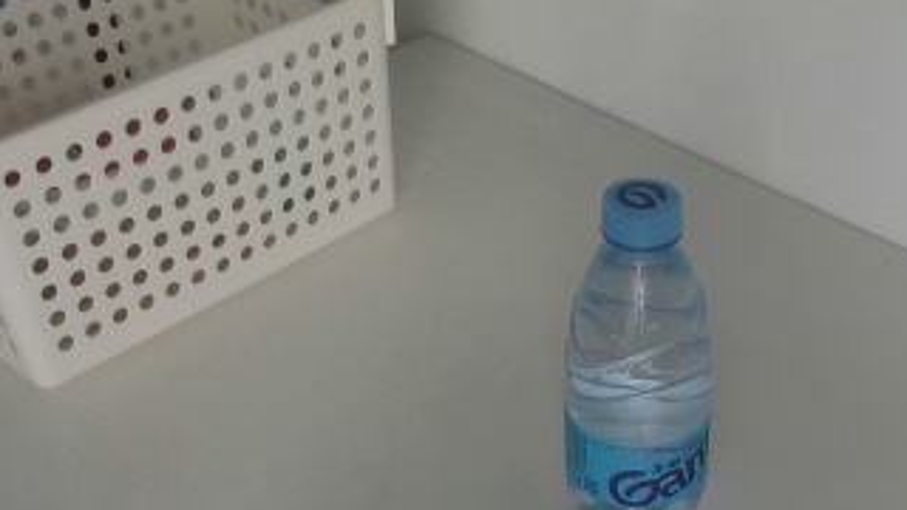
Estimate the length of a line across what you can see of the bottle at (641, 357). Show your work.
Actual size ≈ 6.0 cm
Opposite edges: (565, 357), (710, 357)
Apparent size = 710 - 565 = 145 px
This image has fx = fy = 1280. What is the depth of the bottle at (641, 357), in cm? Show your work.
Depth = focal length × actual size / apparent size = 1280 × 6.0 / 145 = 53.0 cm
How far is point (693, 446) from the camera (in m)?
0.55
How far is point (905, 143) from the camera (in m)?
0.72
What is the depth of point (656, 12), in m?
0.80
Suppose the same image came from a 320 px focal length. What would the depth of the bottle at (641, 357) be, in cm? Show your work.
Depth = focal length × actual size / apparent size = 320 × 6.0 / 145 = 13.2 cm
